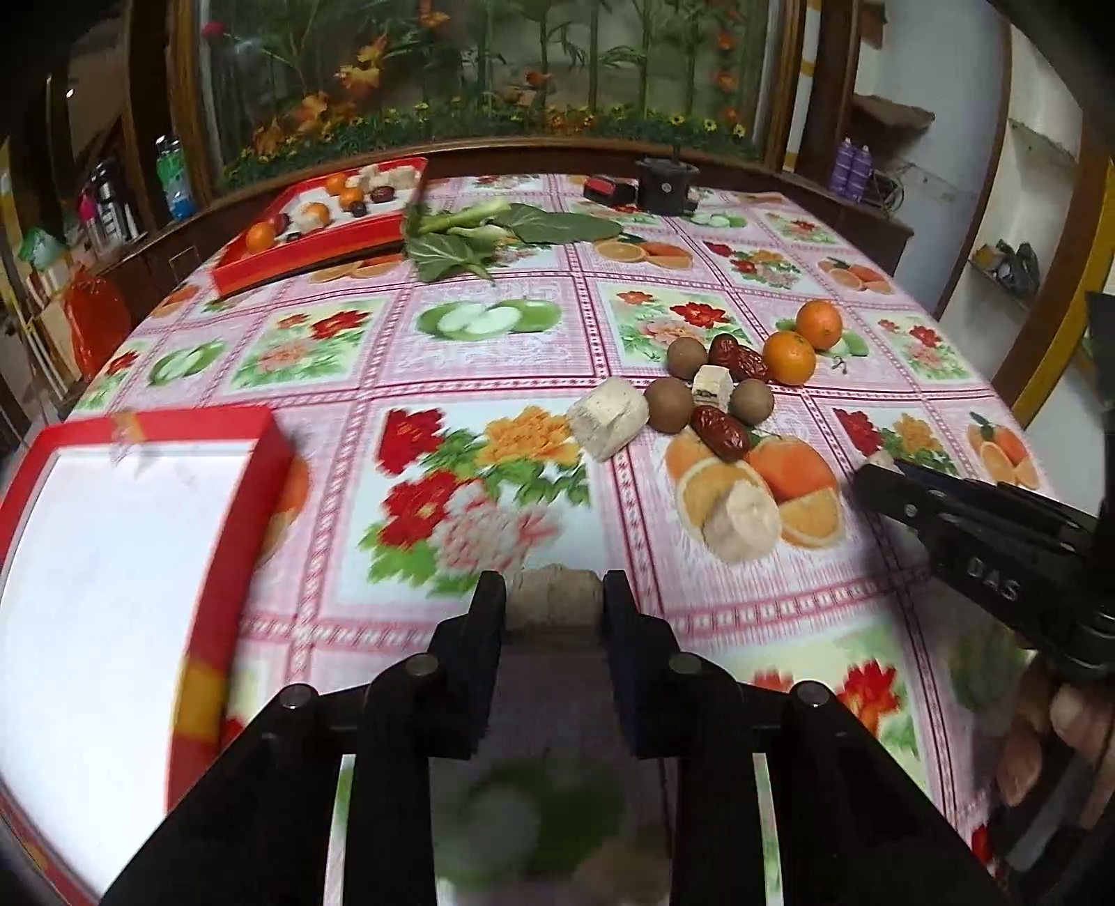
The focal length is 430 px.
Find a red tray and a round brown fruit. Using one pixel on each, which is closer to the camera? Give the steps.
Red tray: pixel (350, 234), depth ≈ 29.0 cm
Round brown fruit: pixel (667, 394), depth ≈ 18.0 cm
Comparison: 18.0 < 29.0
Answer: round brown fruit
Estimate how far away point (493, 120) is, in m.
0.896
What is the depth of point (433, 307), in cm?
25.6
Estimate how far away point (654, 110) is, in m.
0.916
